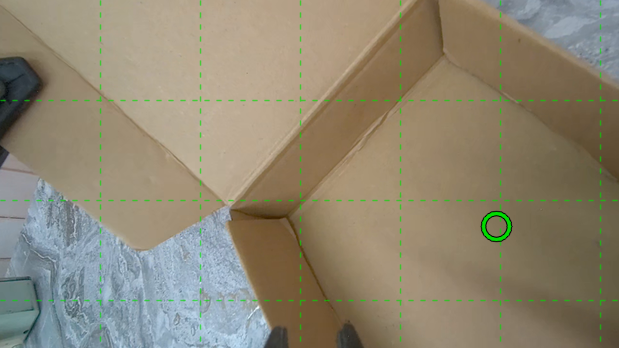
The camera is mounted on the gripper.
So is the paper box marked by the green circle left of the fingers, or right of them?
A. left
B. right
B

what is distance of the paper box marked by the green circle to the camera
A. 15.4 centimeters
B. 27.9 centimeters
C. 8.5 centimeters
A

